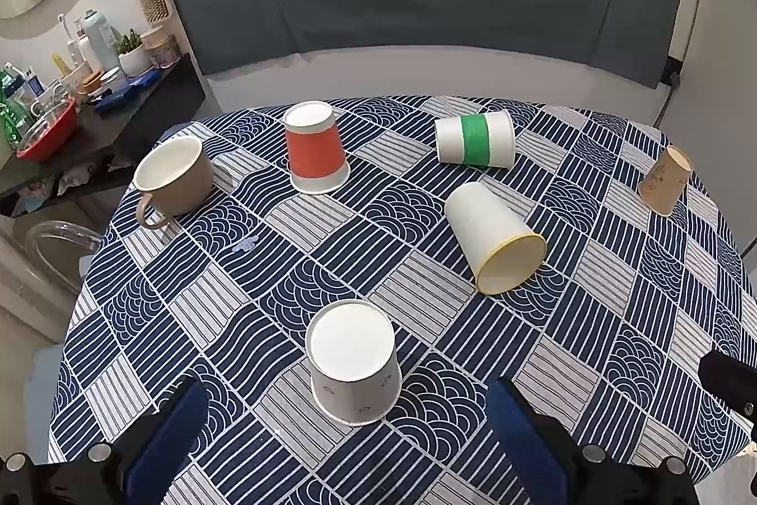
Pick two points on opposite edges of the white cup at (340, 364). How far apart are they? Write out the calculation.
Physical span ≈ 5.3 cm
Endpoints: (308, 369), (396, 356)
Span in the image = √((396 − 308)² + (369 − 356)²) = 89 px
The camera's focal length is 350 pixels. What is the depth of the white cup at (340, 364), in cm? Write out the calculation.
Distance from the camera = focal length × physical span ÷ span in the image = 350 × 5.3 ÷ 89 = 20.8 cm
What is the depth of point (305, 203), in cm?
39.1
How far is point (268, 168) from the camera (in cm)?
43.4
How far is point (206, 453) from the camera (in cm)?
25.9
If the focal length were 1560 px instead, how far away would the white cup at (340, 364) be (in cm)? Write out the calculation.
Distance from the camera = focal length × physical span ÷ span in the image = 1560 × 5.3 ÷ 89 = 92.9 cm
